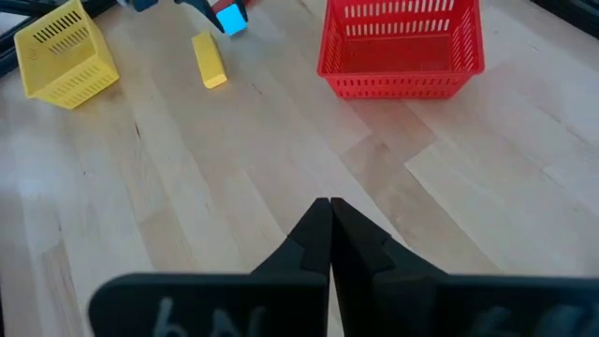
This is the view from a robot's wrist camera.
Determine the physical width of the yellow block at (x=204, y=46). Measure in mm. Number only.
31
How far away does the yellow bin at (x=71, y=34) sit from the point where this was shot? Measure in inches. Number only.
18.9
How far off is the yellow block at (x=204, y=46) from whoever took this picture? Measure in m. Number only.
0.417
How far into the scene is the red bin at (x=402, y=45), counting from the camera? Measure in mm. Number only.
358
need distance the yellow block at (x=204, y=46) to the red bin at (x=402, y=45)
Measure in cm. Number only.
26.2
